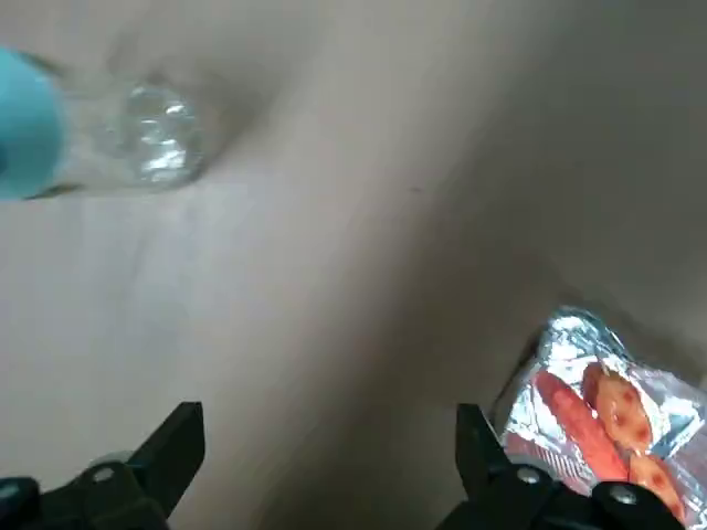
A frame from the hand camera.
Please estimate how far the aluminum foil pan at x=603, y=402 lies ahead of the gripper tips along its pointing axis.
8.3in in the pointing direction.
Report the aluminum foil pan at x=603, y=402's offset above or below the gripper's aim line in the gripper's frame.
Shift 3.6in down.
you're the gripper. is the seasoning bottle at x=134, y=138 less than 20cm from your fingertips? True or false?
false
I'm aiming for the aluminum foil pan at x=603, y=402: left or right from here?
I'd say right.
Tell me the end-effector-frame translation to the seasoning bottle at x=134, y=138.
You'd move 6.7in left, 5.2in up and 7.7in forward.
